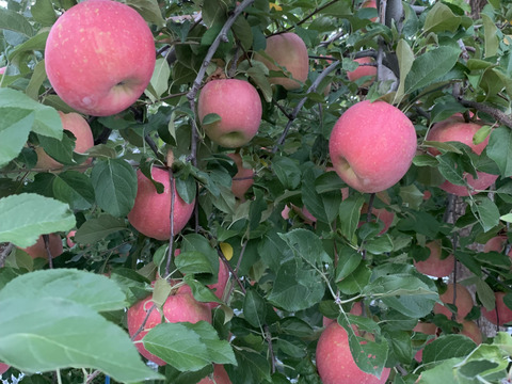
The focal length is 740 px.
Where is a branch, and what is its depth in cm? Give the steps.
Position in the image: (303, 101)
Edges: (272, 153), (336, 61)
Span in the image = √((336 - 272)² + (153 - 61)²) = 112 px
Real span ≈ 13.9 cm
Distance = focal length × real span / span in the image = 740 × 13.9 / 112 = 91.8 cm
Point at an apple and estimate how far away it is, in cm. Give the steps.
Position in the image: (372, 146)
Edges: (357, 190), (386, 102)
Span in the image = √((386 - 357)² + (190 - 102)²) = 93 px
Real span ≈ 9.3 cm
Distance = focal length × real span / span in the image = 740 × 9.3 / 93 = 74.0 cm
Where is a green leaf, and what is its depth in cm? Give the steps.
Position in the image: (114, 186)
Edges: (109, 159), (121, 216)
Span in the image = √((121 - 109)² + (216 - 159)²) = 58 px
Real span ≈ 5.6 cm
Distance = focal length × real span / span in the image = 740 × 5.6 / 58 = 71.4 cm
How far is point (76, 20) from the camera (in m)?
0.67
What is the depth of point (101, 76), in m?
0.67
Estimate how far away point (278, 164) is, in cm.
84.7
